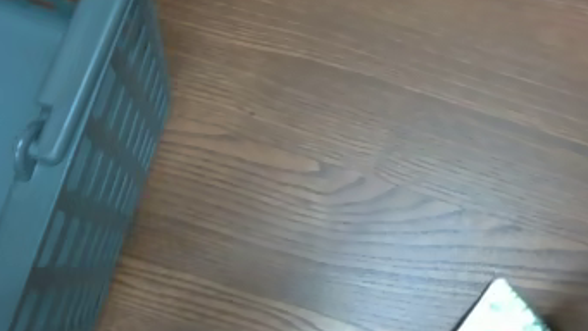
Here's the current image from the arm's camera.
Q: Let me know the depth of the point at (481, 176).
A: About 49.4 cm
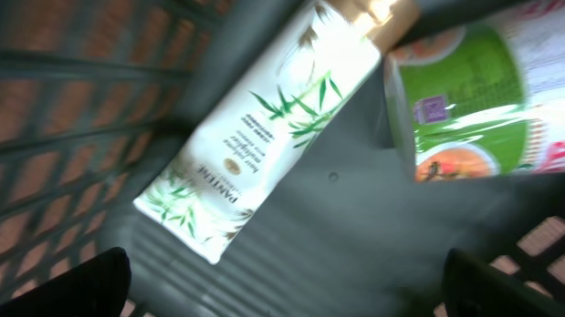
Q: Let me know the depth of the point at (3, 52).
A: About 8.0 cm
